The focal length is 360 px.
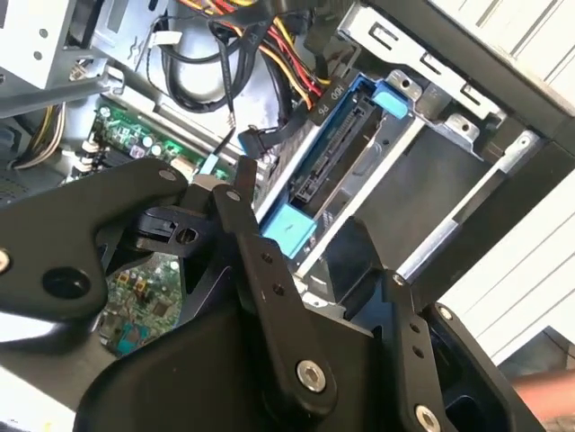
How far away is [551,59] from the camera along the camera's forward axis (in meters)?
0.292

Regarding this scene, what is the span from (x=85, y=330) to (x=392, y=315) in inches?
2.88

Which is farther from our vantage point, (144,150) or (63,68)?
(144,150)

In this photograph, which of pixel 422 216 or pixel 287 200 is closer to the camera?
pixel 287 200

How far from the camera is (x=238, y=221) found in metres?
0.103

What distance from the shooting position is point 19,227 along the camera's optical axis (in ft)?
0.214

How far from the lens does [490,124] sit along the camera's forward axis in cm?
15.8

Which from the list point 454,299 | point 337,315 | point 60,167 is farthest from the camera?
point 454,299

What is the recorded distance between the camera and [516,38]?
28.6 centimetres

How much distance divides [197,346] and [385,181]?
0.280 m

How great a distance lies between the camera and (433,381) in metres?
0.078

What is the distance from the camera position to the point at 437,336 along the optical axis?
0.105 metres

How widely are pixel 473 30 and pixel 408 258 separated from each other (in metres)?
0.108

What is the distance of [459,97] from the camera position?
15.0 cm

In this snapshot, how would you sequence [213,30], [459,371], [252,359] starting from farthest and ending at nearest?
[213,30] > [459,371] > [252,359]

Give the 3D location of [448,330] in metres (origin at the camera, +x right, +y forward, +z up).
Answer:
(0.048, 0.104, -0.034)

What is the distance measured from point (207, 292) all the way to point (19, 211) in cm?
4.8

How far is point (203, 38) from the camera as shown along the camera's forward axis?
29.1cm

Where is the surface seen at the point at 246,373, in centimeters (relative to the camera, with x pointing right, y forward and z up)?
(-0.8, 6.7, -3.0)

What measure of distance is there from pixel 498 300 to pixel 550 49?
265 millimetres

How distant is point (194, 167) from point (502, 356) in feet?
1.449

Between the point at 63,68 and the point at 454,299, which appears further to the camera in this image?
the point at 454,299

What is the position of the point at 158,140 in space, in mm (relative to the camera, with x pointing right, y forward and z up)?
(-114, 315, 66)
